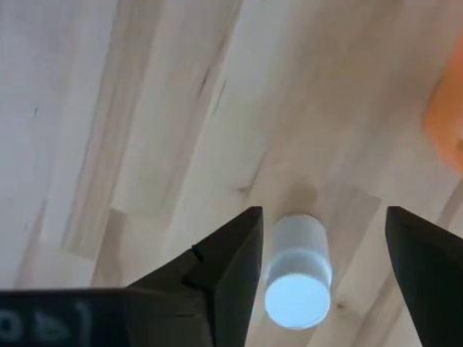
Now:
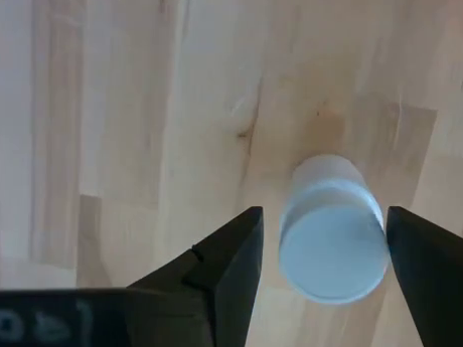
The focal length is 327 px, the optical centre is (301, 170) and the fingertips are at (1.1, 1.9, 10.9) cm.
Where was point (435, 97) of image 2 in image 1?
[382, 189]
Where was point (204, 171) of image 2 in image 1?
[209, 210]
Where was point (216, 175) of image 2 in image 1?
[218, 214]
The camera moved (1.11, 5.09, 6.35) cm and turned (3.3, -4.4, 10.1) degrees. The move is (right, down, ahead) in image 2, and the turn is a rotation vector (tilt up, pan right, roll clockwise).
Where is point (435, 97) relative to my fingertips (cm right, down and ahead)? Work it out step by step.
In image 1: (382, 189)
Lens distortion: small
With the camera's turn undone = (382, 189) rotated by (-3.3, 4.4, -10.1) degrees = (413, 191)
Parallax in y = 191 − 97 = 94 px
Pixels from centre = 191 − 170 = 21 px
Depth = (focal length × move down − pixels from centre × move ahead) ÷ parallax = (327 × 5.09 − 21 × 6.35) ÷ 94 = (1664.43 − 133.35) ÷ 94 = 1531.08 ÷ 94 = 16.3 cm
Right of the camera = (x − centre x) × depth ÷ focal length = (435 − 301) × 16.3 ÷ 327 = 6.7 cm
Down from the camera = (y − centre y) × depth ÷ focal length = (97 − 170) × 16.3 ÷ 327 = -3.6 cm
Offset = (right, down, depth) − fingertips = (6.7, -3.6, 16.3) − (1.1, 1.9, 10.9) = (5.6, -5.5, 5.4) cm
Between the fingers? no
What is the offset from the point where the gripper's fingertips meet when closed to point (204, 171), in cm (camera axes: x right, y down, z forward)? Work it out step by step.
In image 1: (209, 210)
Lens distortion: small
With the camera's turn undone = (209, 210) rotated by (-3.3, 4.4, -10.1) degrees = (245, 242)
Parallax in y = 242 − 171 = 71 px
Pixels from centre = 242 − 170 = 72 px
Depth = (focal length × move down − pixels from centre × move ahead) ÷ parallax = (327 × 5.09 − 72 × 6.35) ÷ 71 = (1664.43 − 457.2) ÷ 71 = 1207.23 ÷ 71 = 17.0 cm
Right of the camera = (x − centre x) × depth ÷ focal length = (204 − 301) × 17.0 ÷ 327 = -5.0 cm
Down from the camera = (y − centre y) × depth ÷ focal length = (171 − 170) × 17.0 ÷ 327 = 0.1 cm
Offset = (right, down, depth) − fingertips = (-5.0, 0.1, 17.0) − (1.1, 1.9, 10.9) = (-6.1, -1.8, 6.1) cm
Between the fingers? no
